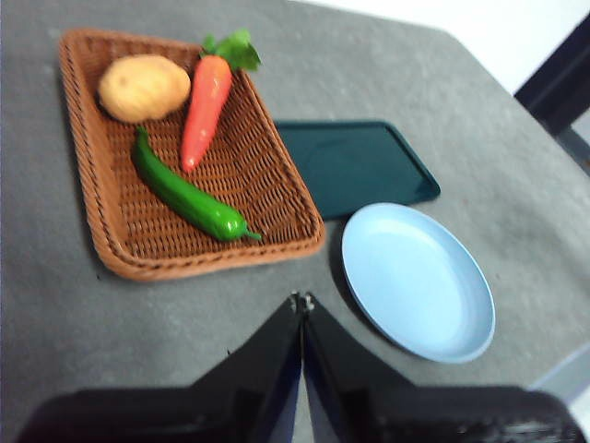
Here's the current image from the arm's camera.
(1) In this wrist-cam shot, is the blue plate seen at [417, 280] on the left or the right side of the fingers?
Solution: right
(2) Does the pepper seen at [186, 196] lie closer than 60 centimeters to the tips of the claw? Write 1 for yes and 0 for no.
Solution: 1
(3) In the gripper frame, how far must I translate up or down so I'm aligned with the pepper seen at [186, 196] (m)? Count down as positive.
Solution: 0.039
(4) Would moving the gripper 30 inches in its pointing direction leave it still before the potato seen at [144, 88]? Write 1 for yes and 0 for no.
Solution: 0
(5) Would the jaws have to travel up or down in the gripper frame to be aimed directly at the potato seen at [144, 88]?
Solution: up
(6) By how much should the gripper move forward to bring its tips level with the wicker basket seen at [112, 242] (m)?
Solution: 0.160
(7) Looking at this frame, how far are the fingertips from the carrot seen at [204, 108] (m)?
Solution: 0.354
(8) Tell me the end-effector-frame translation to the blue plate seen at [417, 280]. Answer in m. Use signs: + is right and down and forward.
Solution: 0.136, 0.166, 0.326
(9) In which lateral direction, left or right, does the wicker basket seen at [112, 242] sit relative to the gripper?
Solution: left
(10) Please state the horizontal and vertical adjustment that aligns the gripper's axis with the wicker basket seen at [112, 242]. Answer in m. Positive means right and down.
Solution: -0.135, 0.046
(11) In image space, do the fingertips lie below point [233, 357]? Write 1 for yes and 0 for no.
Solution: 0
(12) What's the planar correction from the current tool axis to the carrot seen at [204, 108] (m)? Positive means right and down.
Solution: -0.102, -0.030
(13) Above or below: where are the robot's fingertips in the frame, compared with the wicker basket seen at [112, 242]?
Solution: below
